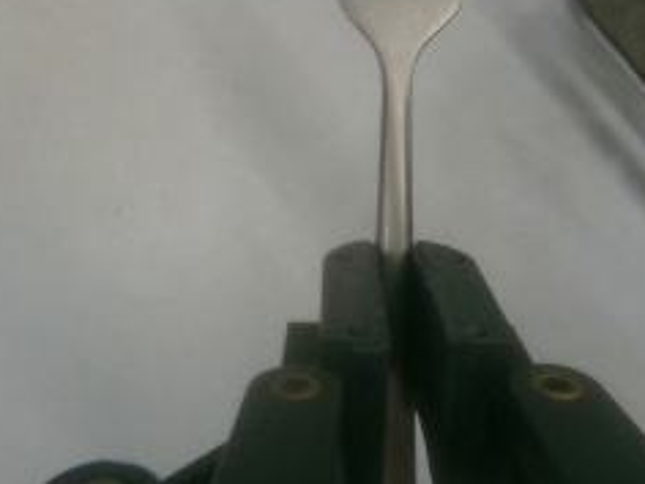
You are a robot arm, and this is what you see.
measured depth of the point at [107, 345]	162 millimeters
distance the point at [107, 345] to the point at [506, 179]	121 millimeters
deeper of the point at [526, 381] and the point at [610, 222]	the point at [610, 222]
